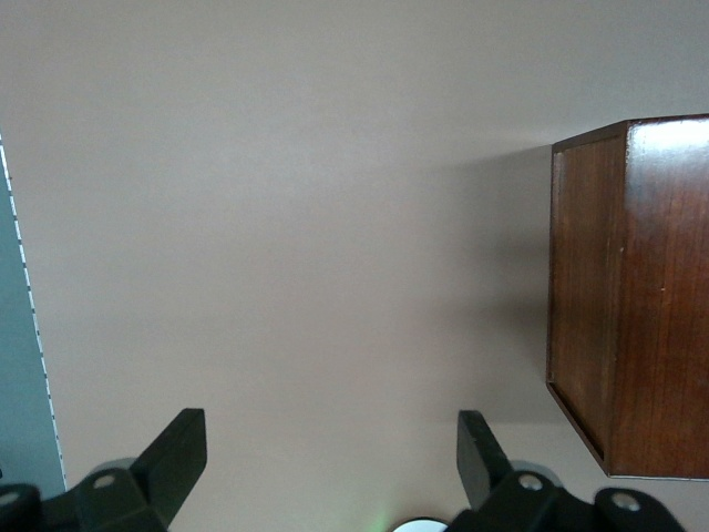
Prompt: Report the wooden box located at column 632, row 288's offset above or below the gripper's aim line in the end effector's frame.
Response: up 1.0 inches

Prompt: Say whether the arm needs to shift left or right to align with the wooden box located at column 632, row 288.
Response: right

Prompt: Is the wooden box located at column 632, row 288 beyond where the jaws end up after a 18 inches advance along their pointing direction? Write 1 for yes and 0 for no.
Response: 0

